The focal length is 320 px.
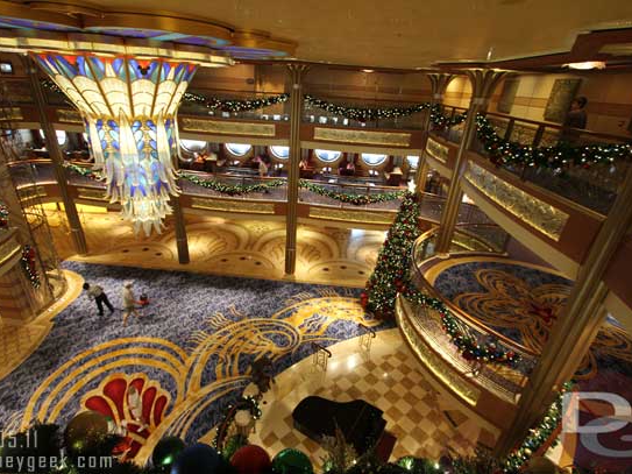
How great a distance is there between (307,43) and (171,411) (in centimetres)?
811

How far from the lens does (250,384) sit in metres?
7.77

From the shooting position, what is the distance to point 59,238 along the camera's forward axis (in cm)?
1391

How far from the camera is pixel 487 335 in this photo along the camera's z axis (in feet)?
18.5

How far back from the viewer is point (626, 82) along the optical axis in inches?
321

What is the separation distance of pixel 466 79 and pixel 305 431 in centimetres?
1501

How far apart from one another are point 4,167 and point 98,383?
6.42m

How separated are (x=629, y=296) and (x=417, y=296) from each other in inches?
126

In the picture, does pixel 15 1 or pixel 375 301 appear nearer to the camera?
pixel 15 1

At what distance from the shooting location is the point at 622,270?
3716mm

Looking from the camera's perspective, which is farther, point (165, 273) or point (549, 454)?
point (165, 273)

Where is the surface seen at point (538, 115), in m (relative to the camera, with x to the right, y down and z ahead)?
(7.66, -4.18, 11.10)

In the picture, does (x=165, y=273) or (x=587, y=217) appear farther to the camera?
(x=165, y=273)

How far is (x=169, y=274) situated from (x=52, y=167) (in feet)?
19.0

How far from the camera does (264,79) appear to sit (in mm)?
14346

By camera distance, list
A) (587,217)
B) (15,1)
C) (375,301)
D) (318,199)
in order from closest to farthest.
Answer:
1. (15,1)
2. (587,217)
3. (375,301)
4. (318,199)

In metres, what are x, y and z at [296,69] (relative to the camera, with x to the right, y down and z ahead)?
(-0.63, -5.25, 9.95)

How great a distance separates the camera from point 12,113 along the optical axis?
955 cm

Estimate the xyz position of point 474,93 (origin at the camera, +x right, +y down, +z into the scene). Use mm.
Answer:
(3694, -3346, 7491)

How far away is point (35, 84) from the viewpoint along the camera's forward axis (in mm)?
10434

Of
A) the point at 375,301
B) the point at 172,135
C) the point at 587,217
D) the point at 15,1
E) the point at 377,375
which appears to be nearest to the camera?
the point at 15,1

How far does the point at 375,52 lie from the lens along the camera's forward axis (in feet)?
13.9

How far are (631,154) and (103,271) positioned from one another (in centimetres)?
1472
